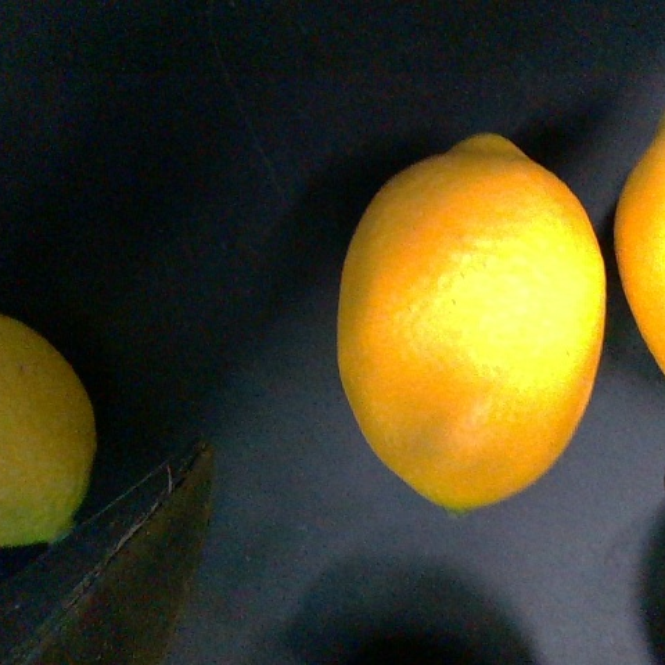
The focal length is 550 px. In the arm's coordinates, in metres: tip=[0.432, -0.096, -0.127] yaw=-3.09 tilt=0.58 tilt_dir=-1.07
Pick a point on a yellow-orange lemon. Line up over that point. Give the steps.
Yellow-orange lemon: pixel (470, 319)
Going straight down, the gripper lands at: (446, 452)
Error right in the picture ≈ 0.005 m
Error up in the picture ≈ 0.026 m
Picture right, in the arm's axes = (cos(yaw), sin(yaw)) = (cos(-3.09), sin(-3.09)) = (-0.999, -0.052)
Picture up, in the arm's axes = (-sin(yaw), cos(yaw)) = (0.052, -0.999)
Move = error right × picture right + error up × picture up = 0.005 × (-0.999, -0.052) + 0.026 × (0.052, -0.999) = (-0.004, -0.026) m
Goal = tip + move = (0.432, -0.096) + (-0.004, -0.026) = (0.428, -0.122) m
Length of the move = √((-0.004)² + (-0.026)²) = 0.026 m
Lined up to begin with (within 0.02 m)? 0.026 ≥ 0.02, so no
